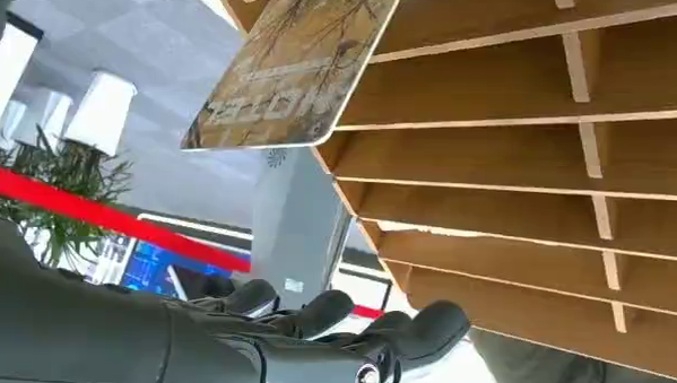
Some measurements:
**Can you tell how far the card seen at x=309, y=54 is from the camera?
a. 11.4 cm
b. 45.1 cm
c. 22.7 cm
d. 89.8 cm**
a. 11.4 cm

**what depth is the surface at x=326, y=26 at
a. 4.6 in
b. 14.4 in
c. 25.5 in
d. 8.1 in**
a. 4.6 in

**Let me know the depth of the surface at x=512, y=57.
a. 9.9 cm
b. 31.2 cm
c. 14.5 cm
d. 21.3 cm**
c. 14.5 cm

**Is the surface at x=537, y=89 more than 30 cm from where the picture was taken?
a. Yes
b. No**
b. No

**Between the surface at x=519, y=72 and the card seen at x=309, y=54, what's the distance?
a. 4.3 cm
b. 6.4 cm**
b. 6.4 cm

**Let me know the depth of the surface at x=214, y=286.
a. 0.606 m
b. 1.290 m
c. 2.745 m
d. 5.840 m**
b. 1.290 m

